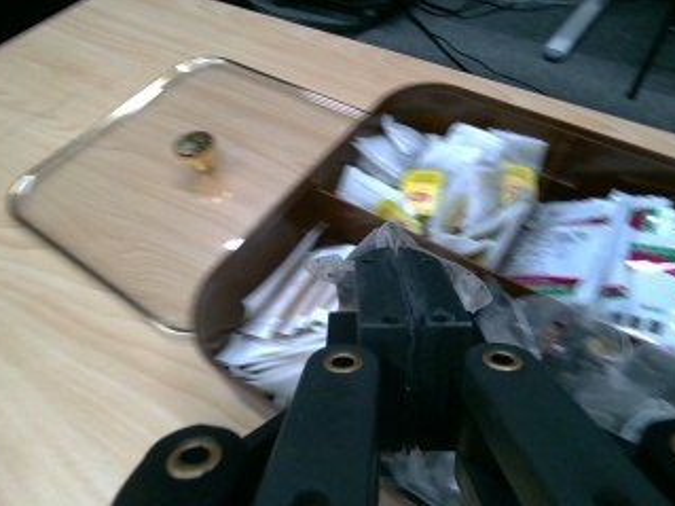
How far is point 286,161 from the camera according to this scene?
391 millimetres

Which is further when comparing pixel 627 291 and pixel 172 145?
pixel 172 145

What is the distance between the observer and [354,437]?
5.5cm

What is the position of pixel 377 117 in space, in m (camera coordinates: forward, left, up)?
(0.328, -0.029, 0.097)

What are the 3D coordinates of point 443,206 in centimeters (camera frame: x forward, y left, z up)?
(27.9, -6.5, 2.8)

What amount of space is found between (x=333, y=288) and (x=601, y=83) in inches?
57.82

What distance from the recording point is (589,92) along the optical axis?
1354 mm

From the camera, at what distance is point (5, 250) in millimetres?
363

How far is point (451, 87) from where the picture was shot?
33.0 centimetres

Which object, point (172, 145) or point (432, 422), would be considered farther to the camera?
point (172, 145)

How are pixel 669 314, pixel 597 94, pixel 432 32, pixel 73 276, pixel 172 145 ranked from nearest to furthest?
pixel 669 314 < pixel 73 276 < pixel 172 145 < pixel 597 94 < pixel 432 32

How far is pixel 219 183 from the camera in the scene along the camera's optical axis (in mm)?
383

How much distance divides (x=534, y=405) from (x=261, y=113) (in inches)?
16.20

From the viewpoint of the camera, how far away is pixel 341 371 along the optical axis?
69 millimetres

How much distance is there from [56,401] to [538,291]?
0.297 m

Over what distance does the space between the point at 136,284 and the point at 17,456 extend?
0.120 meters

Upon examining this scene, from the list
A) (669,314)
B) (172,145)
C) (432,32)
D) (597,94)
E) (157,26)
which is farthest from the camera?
(432,32)

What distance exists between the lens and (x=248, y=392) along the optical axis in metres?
0.227

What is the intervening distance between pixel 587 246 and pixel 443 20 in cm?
164.1

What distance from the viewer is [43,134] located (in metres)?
0.443

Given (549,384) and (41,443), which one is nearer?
(549,384)

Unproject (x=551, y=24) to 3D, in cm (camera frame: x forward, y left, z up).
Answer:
(158.2, -75.5, 80.7)

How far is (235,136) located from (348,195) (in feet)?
0.525
